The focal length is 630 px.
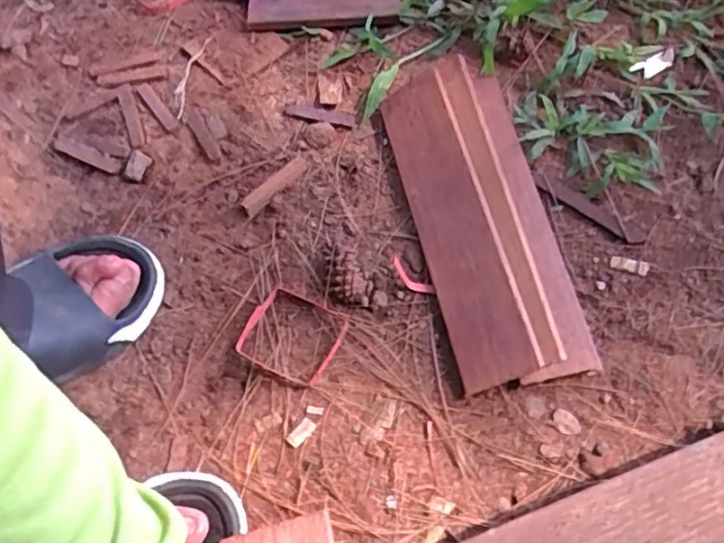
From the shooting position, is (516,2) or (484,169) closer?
(484,169)

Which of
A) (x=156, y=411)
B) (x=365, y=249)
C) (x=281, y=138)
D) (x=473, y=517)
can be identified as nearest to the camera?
(x=473, y=517)

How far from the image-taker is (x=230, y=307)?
21.26 inches

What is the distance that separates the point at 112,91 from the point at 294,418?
0.388 metres

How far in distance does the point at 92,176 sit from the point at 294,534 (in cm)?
39.7

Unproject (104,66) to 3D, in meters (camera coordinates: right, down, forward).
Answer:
(-0.263, -0.210, 0.667)

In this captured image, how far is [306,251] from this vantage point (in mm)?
553

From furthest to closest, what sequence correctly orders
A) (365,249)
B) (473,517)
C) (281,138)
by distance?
1. (281,138)
2. (365,249)
3. (473,517)

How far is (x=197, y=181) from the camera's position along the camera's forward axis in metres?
0.601

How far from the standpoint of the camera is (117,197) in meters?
0.597

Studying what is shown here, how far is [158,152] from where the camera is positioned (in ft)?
2.022

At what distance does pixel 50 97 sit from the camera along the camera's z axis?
653mm

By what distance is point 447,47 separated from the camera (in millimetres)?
646

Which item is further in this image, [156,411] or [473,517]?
[156,411]

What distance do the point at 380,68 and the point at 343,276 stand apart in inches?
9.48

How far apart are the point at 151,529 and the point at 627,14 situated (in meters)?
0.658

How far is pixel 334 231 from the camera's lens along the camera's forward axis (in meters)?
0.565

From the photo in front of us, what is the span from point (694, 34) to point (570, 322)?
1.187ft

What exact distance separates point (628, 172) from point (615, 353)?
0.161m

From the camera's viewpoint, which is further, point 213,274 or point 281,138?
point 281,138

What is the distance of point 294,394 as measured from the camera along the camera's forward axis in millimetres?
497

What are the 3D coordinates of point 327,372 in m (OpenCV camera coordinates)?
(-0.027, 0.080, 0.504)

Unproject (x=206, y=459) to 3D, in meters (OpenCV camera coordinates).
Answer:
(-0.116, 0.141, 0.482)
